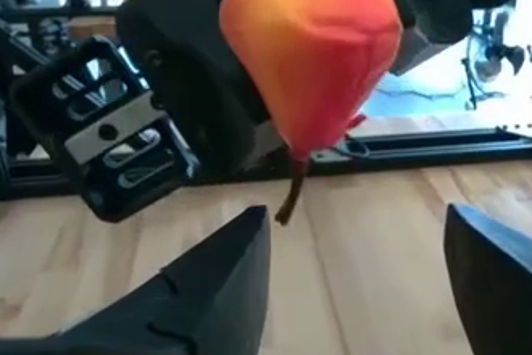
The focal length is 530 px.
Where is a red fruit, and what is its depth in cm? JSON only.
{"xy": [310, 23], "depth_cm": 7.6}
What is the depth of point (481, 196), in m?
0.64
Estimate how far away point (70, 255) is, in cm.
53.4
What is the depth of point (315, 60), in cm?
7.8
